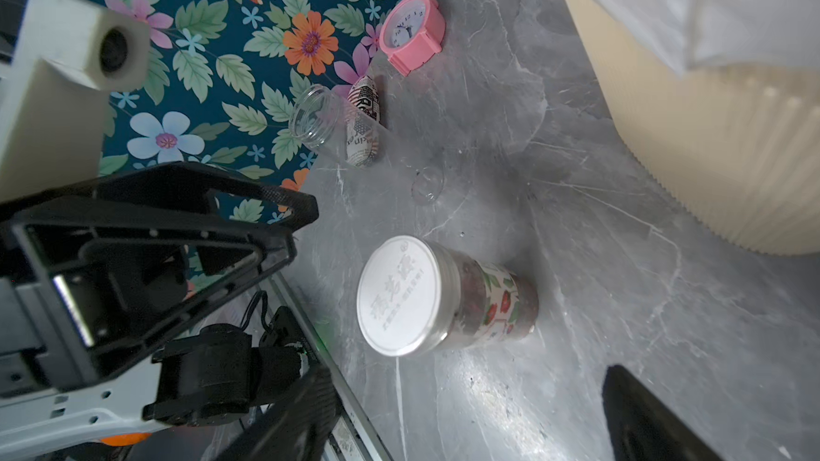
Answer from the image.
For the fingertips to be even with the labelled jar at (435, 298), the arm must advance 0.067 metres.
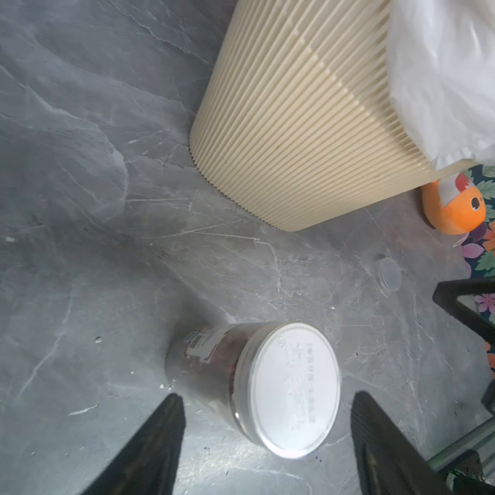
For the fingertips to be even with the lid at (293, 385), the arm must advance 0.038 metres.
